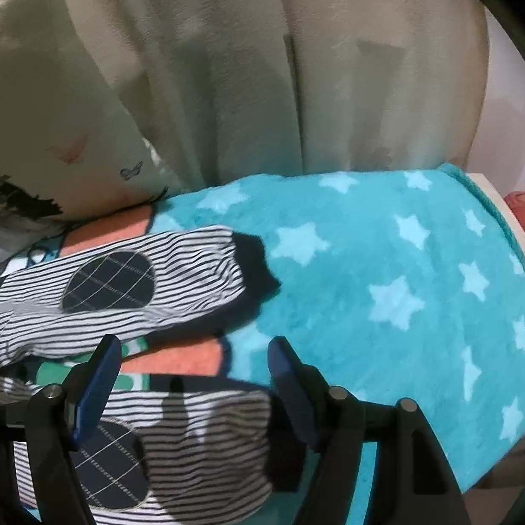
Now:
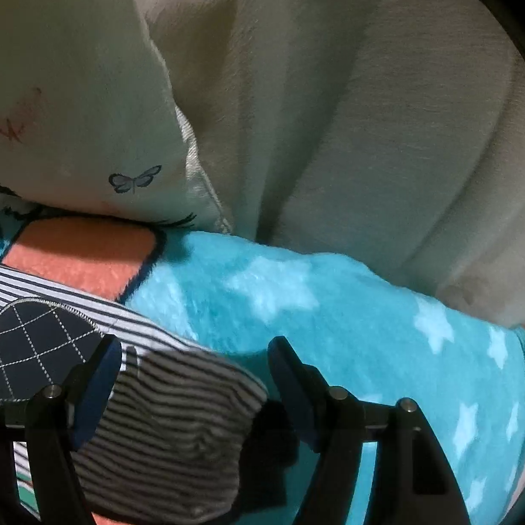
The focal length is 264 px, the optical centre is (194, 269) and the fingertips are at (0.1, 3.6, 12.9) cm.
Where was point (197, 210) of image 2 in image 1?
[168, 183]
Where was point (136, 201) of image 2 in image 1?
[136, 184]
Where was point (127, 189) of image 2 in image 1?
[130, 177]
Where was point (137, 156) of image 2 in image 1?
[131, 157]
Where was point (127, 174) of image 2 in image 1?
[128, 168]
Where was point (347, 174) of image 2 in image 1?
[237, 129]
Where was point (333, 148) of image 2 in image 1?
[223, 120]
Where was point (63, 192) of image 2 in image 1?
[95, 192]
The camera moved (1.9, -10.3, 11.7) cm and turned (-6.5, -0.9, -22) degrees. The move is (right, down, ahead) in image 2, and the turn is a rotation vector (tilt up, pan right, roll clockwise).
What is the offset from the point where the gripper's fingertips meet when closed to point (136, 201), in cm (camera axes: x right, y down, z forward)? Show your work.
Same point in image 1: (136, 184)
Lens distortion: too large to triangulate
Estimated depth ~ 15.5 cm
Right of the camera ~ -3.6 cm
Down from the camera ~ -4.1 cm
Offset = (right, down, depth) - fingertips = (-3.6, -4.1, 15.5) - (0.1, 3.6, 12.9) = (-3.7, -7.7, 2.6) cm
Between the fingers? no
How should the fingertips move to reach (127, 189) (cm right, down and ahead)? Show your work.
Same point in image 1: (130, 177)
Lens distortion: too large to triangulate
Estimated depth ~ 13.9 cm
Right of the camera ~ -3.8 cm
Down from the camera ~ -4.5 cm
Offset = (right, down, depth) - fingertips = (-3.8, -4.5, 13.9) - (0.1, 3.6, 12.9) = (-3.9, -8.1, 1.0) cm
Between the fingers? no
